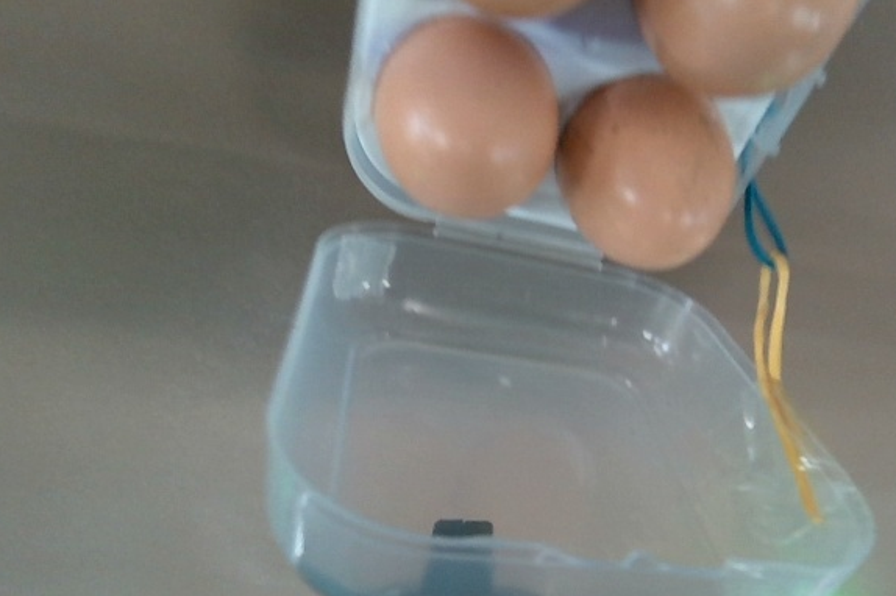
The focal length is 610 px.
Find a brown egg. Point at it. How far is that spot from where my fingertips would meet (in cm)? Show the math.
Where the fingertips would meet: at (461, 558), depth ≈ 16.4 cm
Brown egg: at (736, 19), depth ≈ 12.1 cm
Ahead = object depth - fingertip depth = 12.1 - 16.4 = -4.3 cm
Right of the fingertips ≈ 5.8 cm
Down from the fingertips ≈ -12.5 cm
Total distance = √(ahead² + right² + down²) = √((-4.3)² + 5.8² + (-12.5)²) = 14.4 cm
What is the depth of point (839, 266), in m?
0.227
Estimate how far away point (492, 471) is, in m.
0.266
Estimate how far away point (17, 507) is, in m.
0.297
